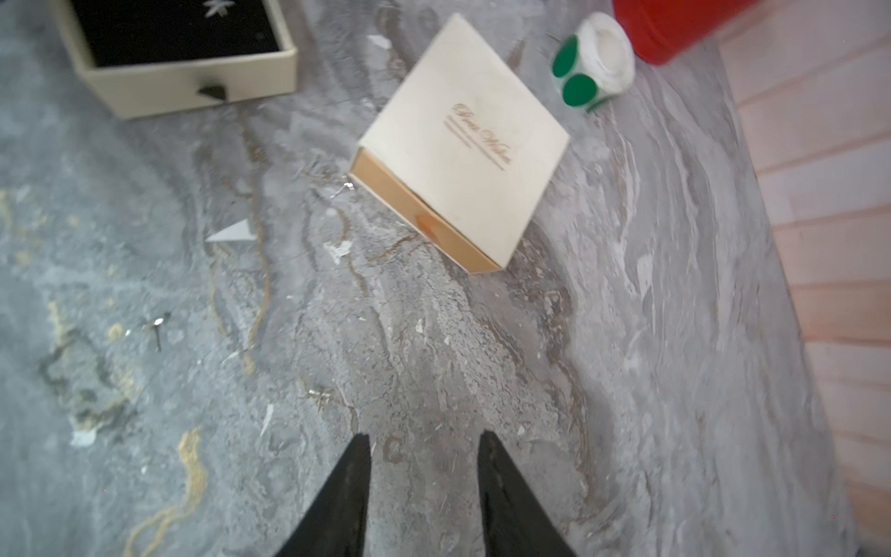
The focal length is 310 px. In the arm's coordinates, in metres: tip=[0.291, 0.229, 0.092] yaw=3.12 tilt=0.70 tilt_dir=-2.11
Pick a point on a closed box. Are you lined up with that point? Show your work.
Closed box: pixel (462, 140)
Where the gripper would land, going straight down: (372, 394)
Offset right in the picture ≈ 0.035 m
Offset up in the picture ≈ 0.125 m
Picture right, in the arm's axes = (cos(yaw), sin(yaw)) = (cos(3.12), sin(3.12)) = (-1.000, 0.022)
Picture up, in the arm's axes = (-sin(yaw), cos(yaw)) = (-0.022, -1.000)
Move = offset right · picture right + offset up · picture up = 0.035 · (-1.000, 0.022) + 0.125 · (-0.022, -1.000) = (-0.038, -0.124) m
Goal = tip + move = (0.291, 0.229) + (-0.038, -0.124) = (0.253, 0.105) m
Length of the move = √((-0.038)² + (-0.124)²) = 0.130 m
Lined up (within 0.02 m)? 0.130 ≥ 0.02, so no
